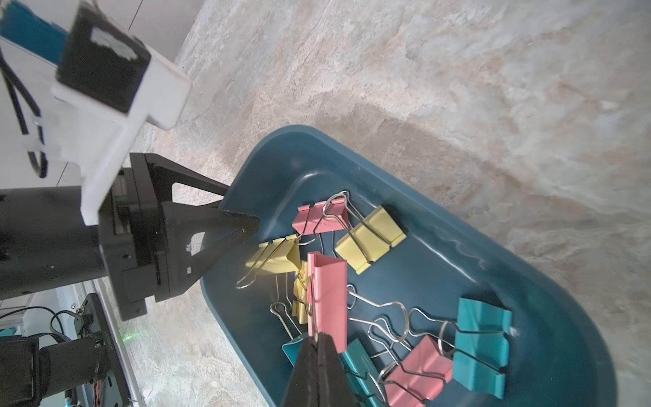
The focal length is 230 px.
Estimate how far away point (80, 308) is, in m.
0.41
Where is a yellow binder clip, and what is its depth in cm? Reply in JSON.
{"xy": [376, 235], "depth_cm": 18.3}
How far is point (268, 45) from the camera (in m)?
0.30
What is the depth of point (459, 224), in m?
0.12
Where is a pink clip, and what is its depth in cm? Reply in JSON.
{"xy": [333, 324], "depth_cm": 12.4}
